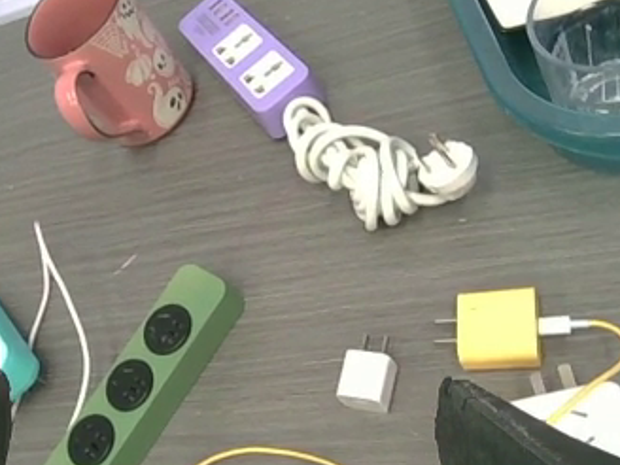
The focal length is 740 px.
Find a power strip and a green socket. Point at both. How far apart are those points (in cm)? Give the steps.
Power strip: at (269, 76), depth: about 53.9 cm
Green socket: at (193, 316), depth: about 49.2 cm
Gap across the image: about 18.2 cm
Depth gap = 53.9 - 49.2 = 4.7 cm
Straight-line distance = sqrt(gap across the image^2 + depth gap^2) = sqrt(18.2^2 + 4.7^2) = 18.8 cm
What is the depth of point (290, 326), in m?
0.492
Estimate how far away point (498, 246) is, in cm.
45.0
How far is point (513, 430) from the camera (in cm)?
11.4
